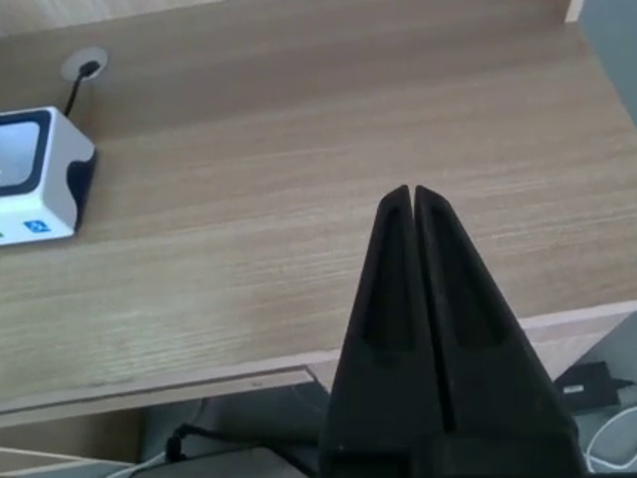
how far the scanner @ (15,172) from the grommet @ (80,59)
Approximately 229 millimeters.
which one closer to camera, the spot at pixel (612,202) or the grommet @ (80,59)?
The spot at pixel (612,202).
How far off is the tabletop @ (312,126) from the spot at pixel (206,204)?
Approximately 138 millimeters.
What's the distance to the tabletop @ (312,126) from the camera position?
Approximately 518 millimeters.
Need depth of the spot at pixel (343,129) from the camera.
Approximately 509 millimeters.
